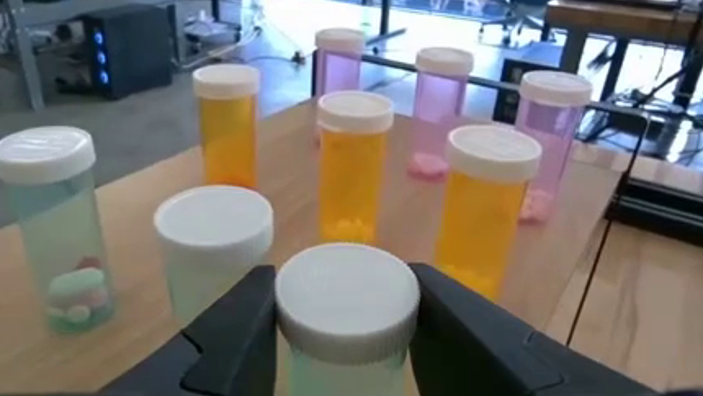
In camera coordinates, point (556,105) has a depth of 0.21 m.
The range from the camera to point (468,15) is 4.22 m.
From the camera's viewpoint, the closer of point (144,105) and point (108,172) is point (108,172).
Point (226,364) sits 0.06 m from the camera.
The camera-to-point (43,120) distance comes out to 2.66 m.
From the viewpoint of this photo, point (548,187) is 0.24 m away.
